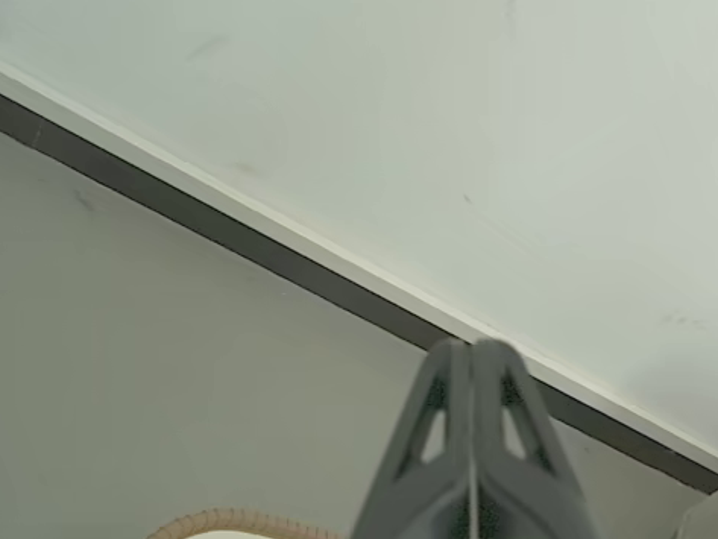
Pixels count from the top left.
What is the distance between the camera and the spot at pixel column 673, row 134?
A. 239 cm B. 126 cm C. 66 cm D. 35 cm
C.

Measure how far the spot at pixel column 251, row 56 and the spot at pixel column 516, row 292 are from each other.
A. 36 cm B. 69 cm
A.

Camera distance of the spot at pixel column 340, row 72?
A. 68 cm B. 34 cm C. 17 cm
A.

Give me the range from the camera to the spot at pixel column 243, row 29.
A. 47 cm B. 67 cm
B.

am i right that the spot at pixel column 116, row 371 is further from camera than the spot at pixel column 516, row 292
A. No B. Yes
A.

